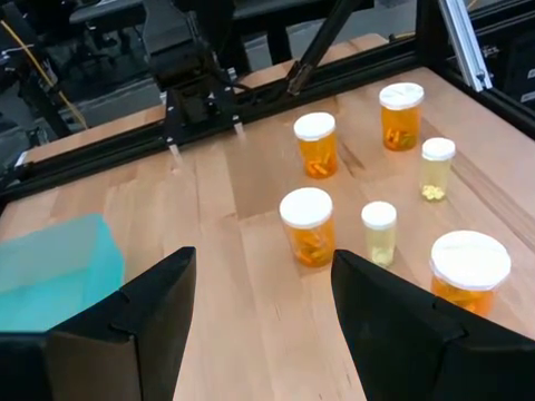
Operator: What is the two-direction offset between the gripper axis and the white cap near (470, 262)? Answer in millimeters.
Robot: Right: 146 millimeters, down: 61 millimeters
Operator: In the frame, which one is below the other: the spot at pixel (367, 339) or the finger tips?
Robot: The spot at pixel (367, 339)
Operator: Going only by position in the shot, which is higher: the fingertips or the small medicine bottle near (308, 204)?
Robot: The small medicine bottle near (308, 204)
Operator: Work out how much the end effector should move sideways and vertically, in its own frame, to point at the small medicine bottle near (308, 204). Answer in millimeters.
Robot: Right: 55 millimeters, down: 53 millimeters
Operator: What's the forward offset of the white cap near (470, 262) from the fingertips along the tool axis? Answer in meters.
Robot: 0.113 meters
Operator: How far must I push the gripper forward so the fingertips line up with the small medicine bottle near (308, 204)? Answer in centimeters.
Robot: 20.1 centimeters
